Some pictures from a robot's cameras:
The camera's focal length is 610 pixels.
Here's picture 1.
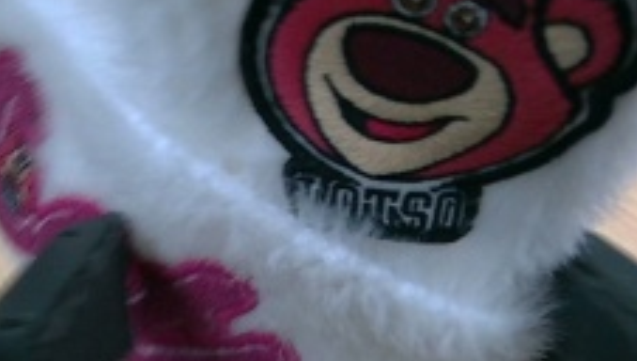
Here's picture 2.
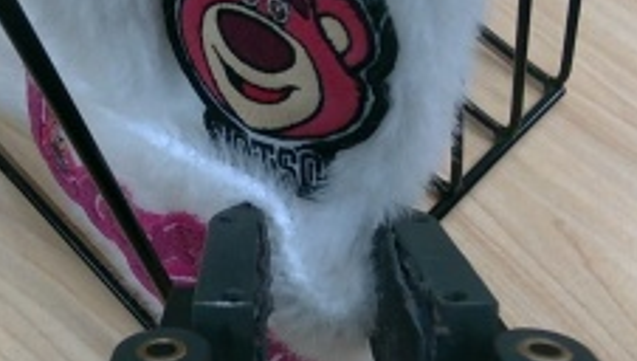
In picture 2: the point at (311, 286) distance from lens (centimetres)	9.3
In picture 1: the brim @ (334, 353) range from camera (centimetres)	10.9
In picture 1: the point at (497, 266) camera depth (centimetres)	9.2
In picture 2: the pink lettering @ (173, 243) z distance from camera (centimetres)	10.8
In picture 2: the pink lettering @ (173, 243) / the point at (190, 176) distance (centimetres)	1.5
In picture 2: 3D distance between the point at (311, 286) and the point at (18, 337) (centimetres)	10.2
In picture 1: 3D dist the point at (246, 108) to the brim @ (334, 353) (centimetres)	4.6
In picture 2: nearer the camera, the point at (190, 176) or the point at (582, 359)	point at (582, 359)
